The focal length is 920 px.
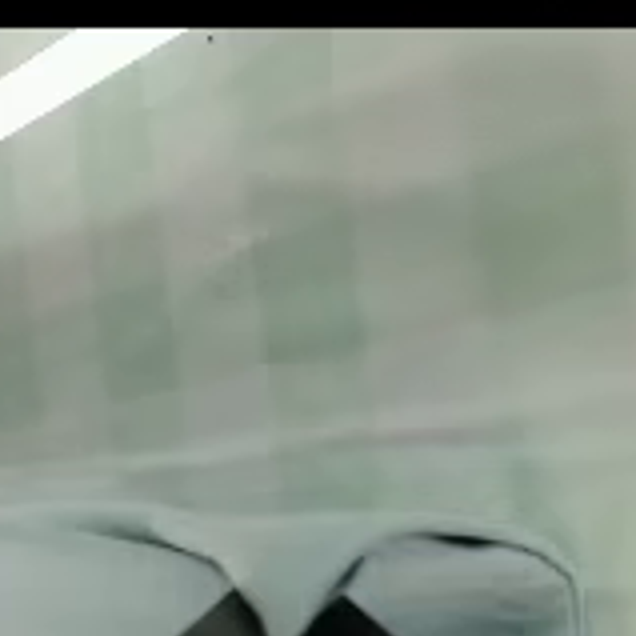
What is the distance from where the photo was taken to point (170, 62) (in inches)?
13.45

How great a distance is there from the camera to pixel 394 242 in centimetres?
28.4

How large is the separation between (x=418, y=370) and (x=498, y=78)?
0.279 ft

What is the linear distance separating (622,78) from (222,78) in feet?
0.45

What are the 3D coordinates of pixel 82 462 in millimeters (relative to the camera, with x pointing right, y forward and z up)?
(-97, 367, -59)

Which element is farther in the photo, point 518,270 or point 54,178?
point 54,178

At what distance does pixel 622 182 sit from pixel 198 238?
14.8 cm

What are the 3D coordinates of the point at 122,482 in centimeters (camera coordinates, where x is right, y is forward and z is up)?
(-7.7, 35.5, -6.5)

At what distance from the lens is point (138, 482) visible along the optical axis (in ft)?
1.15

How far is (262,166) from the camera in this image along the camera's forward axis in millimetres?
315

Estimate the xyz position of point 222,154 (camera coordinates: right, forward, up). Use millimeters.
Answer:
(-34, 326, 57)

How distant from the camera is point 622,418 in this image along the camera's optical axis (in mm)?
243

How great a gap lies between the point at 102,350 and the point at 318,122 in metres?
0.13

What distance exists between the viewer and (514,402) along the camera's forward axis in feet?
0.85

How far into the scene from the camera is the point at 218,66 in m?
0.33

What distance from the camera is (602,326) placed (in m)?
0.25

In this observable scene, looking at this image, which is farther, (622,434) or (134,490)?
(134,490)

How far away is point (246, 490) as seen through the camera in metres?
0.32

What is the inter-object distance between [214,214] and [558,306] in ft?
0.42

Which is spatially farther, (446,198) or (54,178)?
(54,178)

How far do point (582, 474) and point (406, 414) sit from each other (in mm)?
56
